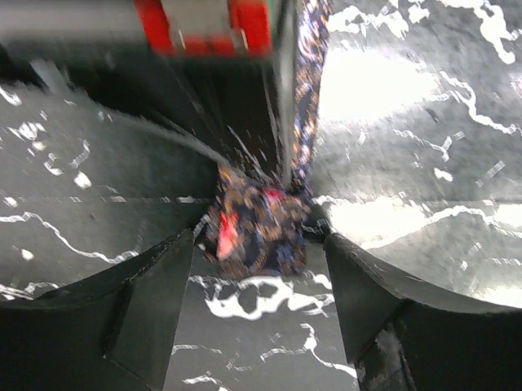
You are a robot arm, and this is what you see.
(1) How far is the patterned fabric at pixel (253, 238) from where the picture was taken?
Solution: 5.1 inches.
